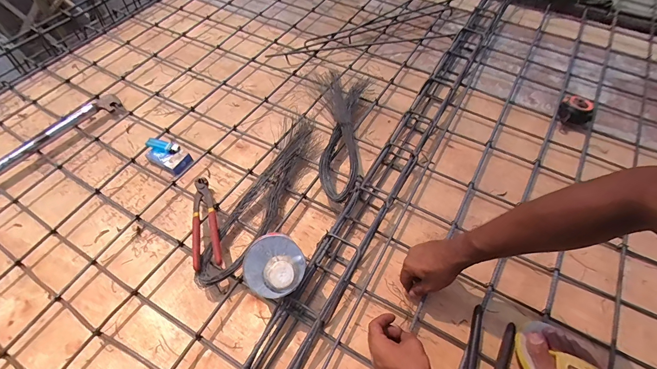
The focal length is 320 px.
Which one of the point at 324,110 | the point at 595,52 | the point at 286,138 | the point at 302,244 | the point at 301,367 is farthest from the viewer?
the point at 595,52

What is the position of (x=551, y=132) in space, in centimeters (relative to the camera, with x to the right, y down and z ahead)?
(57.3, -13.3, 82.8)

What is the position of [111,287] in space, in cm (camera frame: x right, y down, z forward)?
(-43.0, 20.3, 63.8)

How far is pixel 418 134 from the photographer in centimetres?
84.8

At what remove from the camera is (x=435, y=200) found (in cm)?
72.6

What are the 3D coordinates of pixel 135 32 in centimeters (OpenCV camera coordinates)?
(-68.3, -53.8, 114.2)

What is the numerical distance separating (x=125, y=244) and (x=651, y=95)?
1.362 meters

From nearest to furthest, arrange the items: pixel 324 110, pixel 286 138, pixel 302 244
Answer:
pixel 302 244
pixel 286 138
pixel 324 110

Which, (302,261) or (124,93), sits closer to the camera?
(302,261)

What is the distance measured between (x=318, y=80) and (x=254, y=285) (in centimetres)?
62.4

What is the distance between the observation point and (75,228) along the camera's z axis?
711 mm

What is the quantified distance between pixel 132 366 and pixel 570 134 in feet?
3.519

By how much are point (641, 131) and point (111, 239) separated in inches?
50.73

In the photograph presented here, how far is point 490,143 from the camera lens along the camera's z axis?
30.98 inches

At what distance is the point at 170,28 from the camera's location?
116.1 centimetres

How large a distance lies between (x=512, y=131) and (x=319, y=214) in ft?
1.798

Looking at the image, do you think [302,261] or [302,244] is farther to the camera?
[302,244]

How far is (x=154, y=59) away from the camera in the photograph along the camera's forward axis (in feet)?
3.459

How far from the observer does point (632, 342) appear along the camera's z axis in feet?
1.832

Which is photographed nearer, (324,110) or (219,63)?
(324,110)

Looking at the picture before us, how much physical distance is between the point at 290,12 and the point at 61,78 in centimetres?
78.5

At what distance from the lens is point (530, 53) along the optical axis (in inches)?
41.62

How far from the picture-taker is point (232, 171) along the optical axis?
786mm
